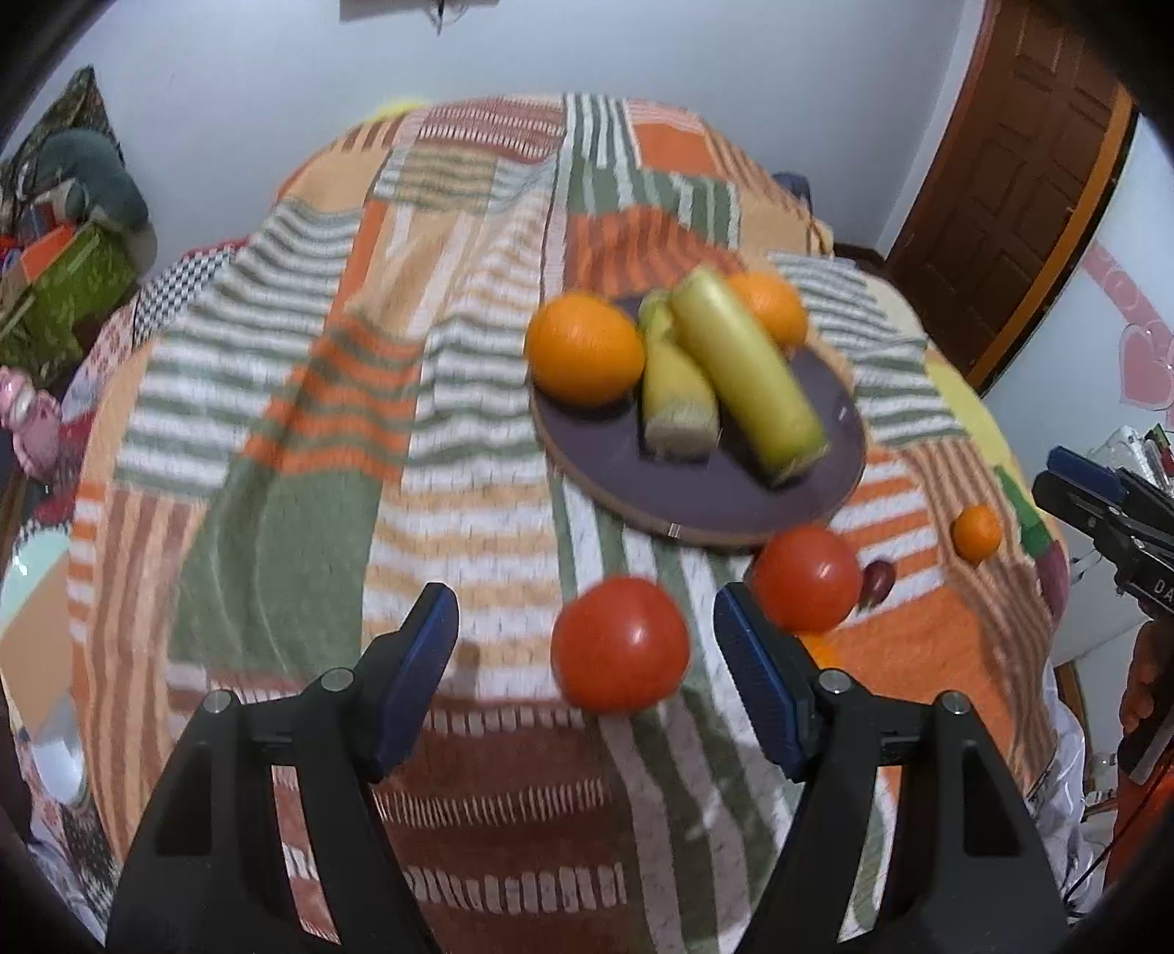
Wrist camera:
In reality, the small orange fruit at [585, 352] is 0.06 metres wide.
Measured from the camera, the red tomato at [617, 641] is 0.13 metres away.
